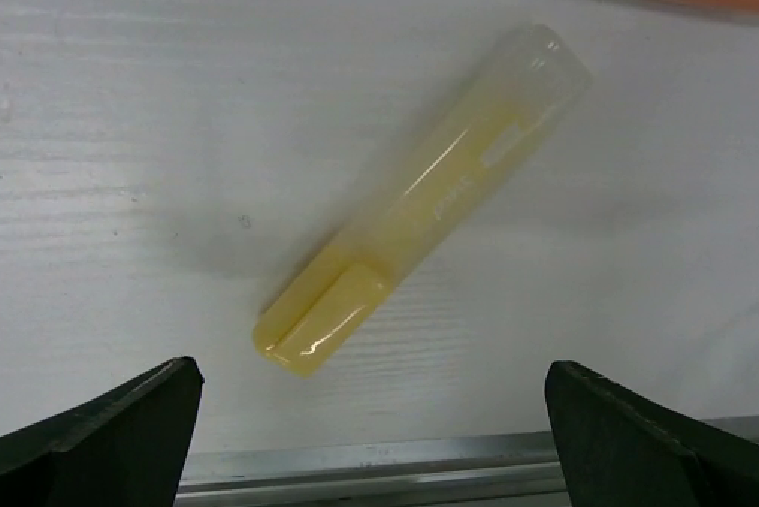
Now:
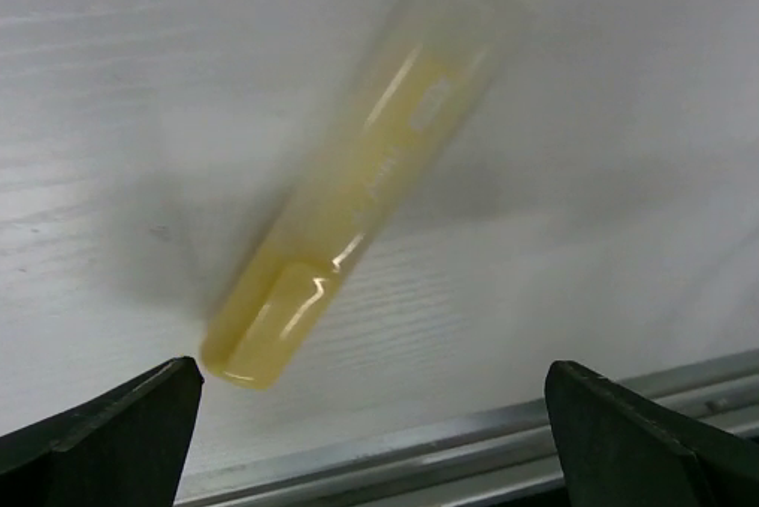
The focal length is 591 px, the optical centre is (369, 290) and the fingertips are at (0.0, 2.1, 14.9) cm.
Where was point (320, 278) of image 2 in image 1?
[376, 282]
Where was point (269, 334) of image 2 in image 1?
[322, 325]
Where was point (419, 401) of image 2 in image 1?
[428, 415]
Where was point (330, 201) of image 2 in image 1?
[399, 214]
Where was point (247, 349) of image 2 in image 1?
[300, 335]
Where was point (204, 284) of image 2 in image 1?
[266, 274]
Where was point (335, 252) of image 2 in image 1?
[394, 259]
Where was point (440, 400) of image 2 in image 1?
[446, 417]
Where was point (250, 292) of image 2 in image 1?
[311, 285]
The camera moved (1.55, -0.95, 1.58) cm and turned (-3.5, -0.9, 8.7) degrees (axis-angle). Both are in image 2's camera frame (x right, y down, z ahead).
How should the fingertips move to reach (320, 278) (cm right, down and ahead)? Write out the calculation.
Match in image 1: (376, 282)
Lens distortion: small
Corrected for the turn = (376, 282) rotated by (3.5, 0.9, -8.7) degrees = (381, 244)
Parallax in x = 381 − 320 = 61 px
Pixels from centre = 381 − 369 = 12 px
Depth = (focal length × move right − pixels from centre × move ahead) / parallax = (591 × 1.55 − 12 × 1.58) / 61 = (916.05 − 18.96) / 61 = 897.09 / 61 = 14.7 cm
Right of the camera = (x − centre x) × depth / focal length = (320 − 369) × 14.7 / 591 = -1.2 cm
Down from the camera = (y − centre y) × depth / focal length = (278 − 290) × 14.7 / 591 = -0.3 cm
From the fingertips = (right, down, depth) − fingertips = (-1.2, -0.3, 14.7) − (0.0, 2.1, 14.9) = (-1.2, -2.4, -0.2) cm
Between the fingers? no
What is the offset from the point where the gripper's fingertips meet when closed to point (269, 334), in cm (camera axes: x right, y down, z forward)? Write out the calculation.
Match in image 1: (322, 325)
Lens distortion: small
Corrected for the turn = (322, 325) rotated by (3.5, 0.9, -8.7) degrees = (334, 295)
Parallax in x = 334 − 269 = 65 px
Pixels from centre = 334 − 369 = -35 px
Depth = (focal length × move right − pixels from centre × move ahead) / parallax = (591 × 1.55 − (-35) × 1.58) / 65 = (916.05 − (-55.3)) / 65 = 971.35 / 65 = 14.9 cm
Right of the camera = (x − centre x) × depth / focal length = (269 − 369) × 14.9 / 591 = -2.5 cm
Down from the camera = (y − centre y) × depth / focal length = (334 − 290) × 14.9 / 591 = 1.1 cm
From the fingertips = (right, down, depth) − fingertips = (-2.5, 1.1, 14.9) − (0.0, 2.1, 14.9) = (-2.5, -1.0, 0.0) cm
Between the fingers? maybe
